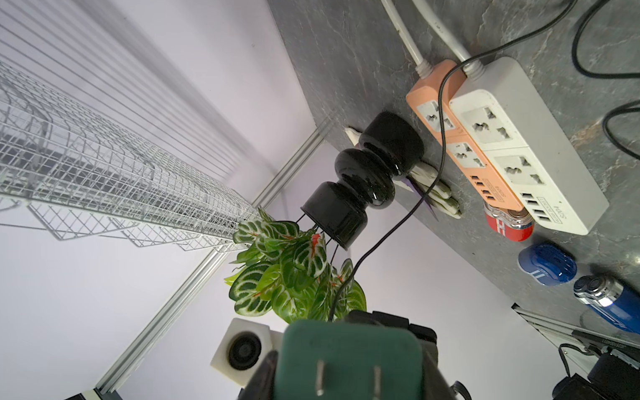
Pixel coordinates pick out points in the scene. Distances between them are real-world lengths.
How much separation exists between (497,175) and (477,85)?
0.096 meters

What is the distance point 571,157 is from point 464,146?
83mm

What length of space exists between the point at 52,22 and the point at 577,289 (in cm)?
64.6

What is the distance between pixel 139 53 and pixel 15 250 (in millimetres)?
306

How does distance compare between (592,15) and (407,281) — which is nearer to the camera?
(592,15)

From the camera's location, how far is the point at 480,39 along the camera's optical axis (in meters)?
0.203

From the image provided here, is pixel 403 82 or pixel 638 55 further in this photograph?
pixel 403 82

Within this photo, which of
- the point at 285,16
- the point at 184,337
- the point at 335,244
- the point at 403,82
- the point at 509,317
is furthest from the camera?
the point at 184,337

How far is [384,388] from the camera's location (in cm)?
7.2

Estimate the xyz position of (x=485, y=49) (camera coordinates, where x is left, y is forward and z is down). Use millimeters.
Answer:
(-126, 206, -106)

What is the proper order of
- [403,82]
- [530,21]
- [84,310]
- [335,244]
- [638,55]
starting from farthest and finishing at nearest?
[84,310], [335,244], [403,82], [530,21], [638,55]

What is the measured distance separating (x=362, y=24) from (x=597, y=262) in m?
0.359

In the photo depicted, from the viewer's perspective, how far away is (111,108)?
1.372 feet

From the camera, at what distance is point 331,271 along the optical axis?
1.073ft

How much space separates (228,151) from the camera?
2.140 ft

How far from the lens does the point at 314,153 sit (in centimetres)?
87.8

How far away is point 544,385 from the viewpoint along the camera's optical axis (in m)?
0.667

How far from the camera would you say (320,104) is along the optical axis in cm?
60.8

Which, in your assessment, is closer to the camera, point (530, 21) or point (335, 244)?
point (530, 21)

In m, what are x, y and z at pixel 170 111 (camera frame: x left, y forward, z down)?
(0.242, 0.485, -0.134)

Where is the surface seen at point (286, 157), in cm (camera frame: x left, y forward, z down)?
(9.7, 85.4, -11.8)

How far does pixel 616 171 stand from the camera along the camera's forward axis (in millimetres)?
193

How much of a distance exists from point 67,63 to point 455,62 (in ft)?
1.384
